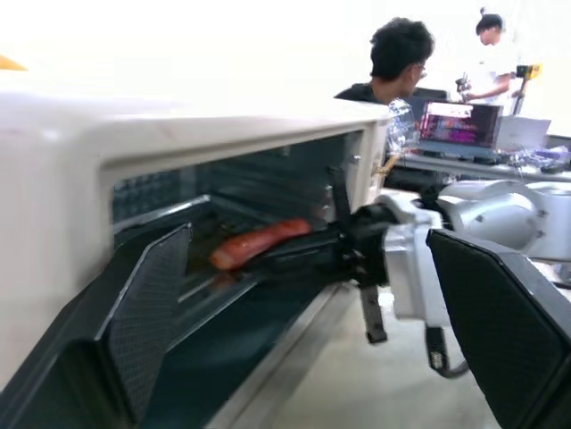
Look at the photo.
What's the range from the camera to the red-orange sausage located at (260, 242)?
0.260 metres
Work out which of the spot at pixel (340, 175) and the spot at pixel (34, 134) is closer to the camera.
the spot at pixel (34, 134)
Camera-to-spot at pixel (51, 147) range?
0.080 metres
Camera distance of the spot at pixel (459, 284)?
0.086 metres
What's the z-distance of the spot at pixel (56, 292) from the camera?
0.084 metres
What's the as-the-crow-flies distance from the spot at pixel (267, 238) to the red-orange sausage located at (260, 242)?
0.007 metres
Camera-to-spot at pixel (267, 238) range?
0.263 metres
